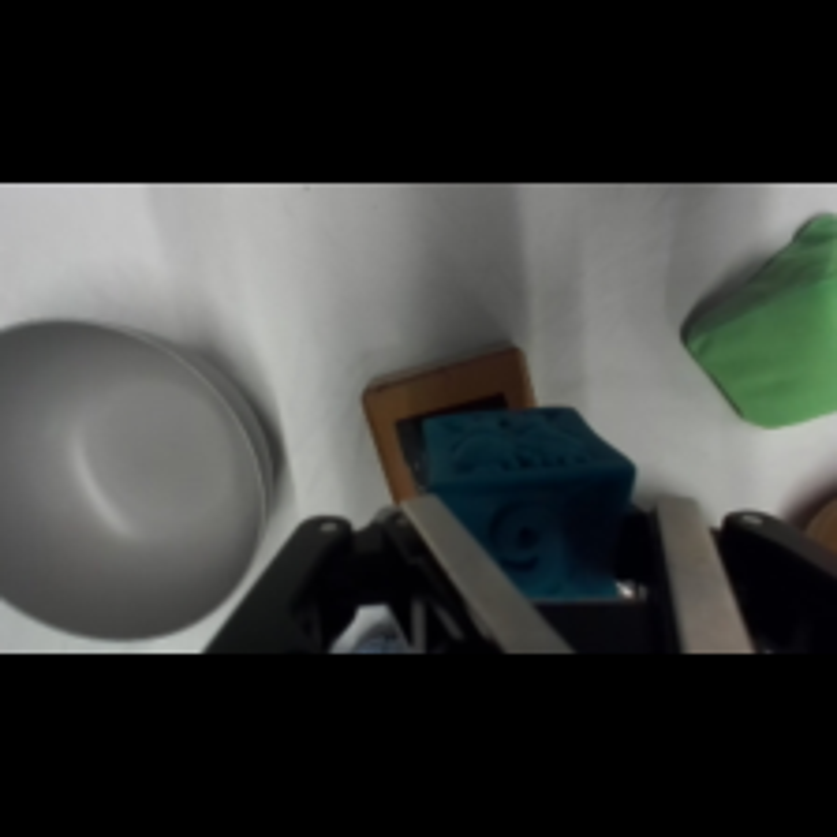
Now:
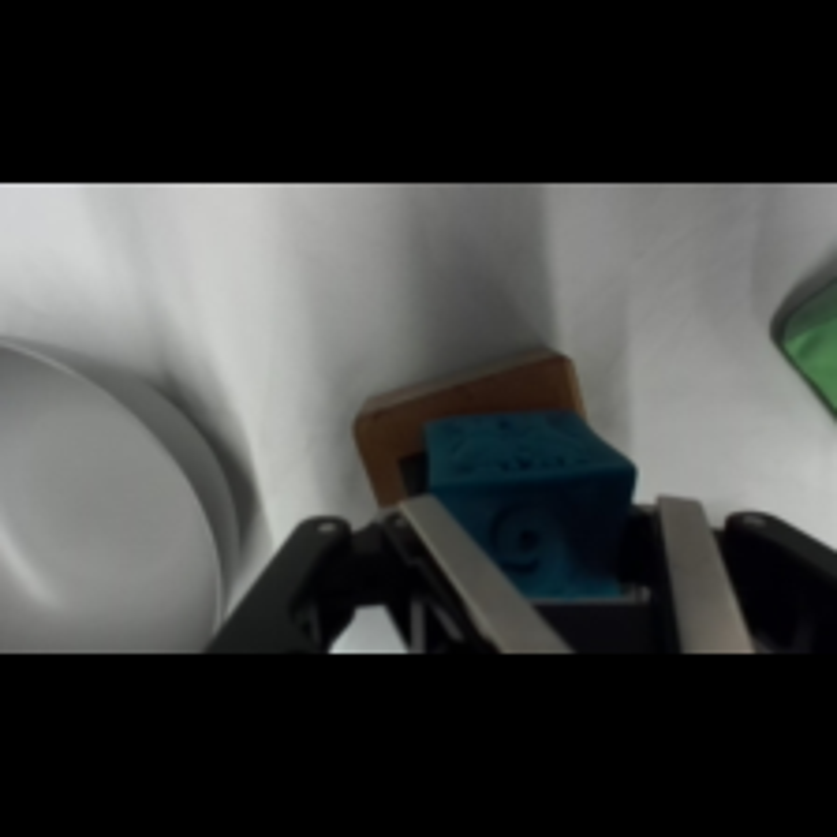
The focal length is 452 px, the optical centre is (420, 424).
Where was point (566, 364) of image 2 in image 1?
[519, 355]
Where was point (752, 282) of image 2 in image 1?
[667, 296]
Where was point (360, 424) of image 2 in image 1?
[367, 395]
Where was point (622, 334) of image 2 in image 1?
[568, 333]
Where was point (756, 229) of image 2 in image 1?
[670, 256]
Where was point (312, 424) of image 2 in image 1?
[329, 396]
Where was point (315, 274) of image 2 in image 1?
[335, 281]
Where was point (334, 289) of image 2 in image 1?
[349, 293]
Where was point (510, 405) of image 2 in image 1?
[477, 383]
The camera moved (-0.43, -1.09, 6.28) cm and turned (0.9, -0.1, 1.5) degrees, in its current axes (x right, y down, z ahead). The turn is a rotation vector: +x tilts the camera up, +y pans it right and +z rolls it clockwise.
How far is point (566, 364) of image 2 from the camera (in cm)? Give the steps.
In image 1: (519, 355)
Lens distortion: small
Corrected for the turn = (519, 355) rotated by (-0.9, 0.1, -1.5) degrees = (518, 360)
Shift in x = 518 − 566 = -48 px
Pixels from centre = 518 − 420 = 98 px
Depth = (focal length × move right − pixels from centre × move ahead) / shift = (452 × (-0.43) − 98 × 6.28) / (-48) = (-194.36 − 615.44) / (-48) = -809.8 / (-48) = 16.9 cm
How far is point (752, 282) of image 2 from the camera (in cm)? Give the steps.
In image 1: (667, 296)
Lens distortion: small
Corrected for the turn = (667, 296) rotated by (-0.9, 0.1, -1.5) degrees = (664, 297)
Shift in x = 664 − 752 = -88 px
Pixels from centre = 664 − 420 = 244 px
Depth = (focal length × move right − pixels from centre × move ahead) / shift = (452 × (-0.43) − 244 × 6.28) / (-88) = (-194.36 − 1532.32) / (-88) = -1726.68 / (-88) = 19.6 cm
